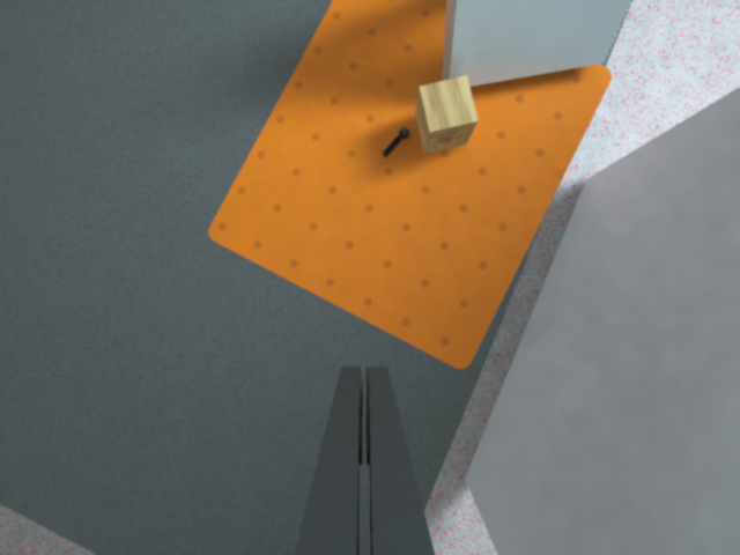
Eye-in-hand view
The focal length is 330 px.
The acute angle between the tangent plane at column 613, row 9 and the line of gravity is 28 degrees.
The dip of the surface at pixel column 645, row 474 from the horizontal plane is 90 degrees.
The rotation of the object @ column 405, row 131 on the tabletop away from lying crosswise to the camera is 48 degrees.
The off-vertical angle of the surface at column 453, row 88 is 90 degrees.
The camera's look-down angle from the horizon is 85 degrees.
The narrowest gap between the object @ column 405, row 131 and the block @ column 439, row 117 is 1.2 centimeters.
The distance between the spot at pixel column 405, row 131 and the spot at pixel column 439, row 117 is 5.2 centimeters.
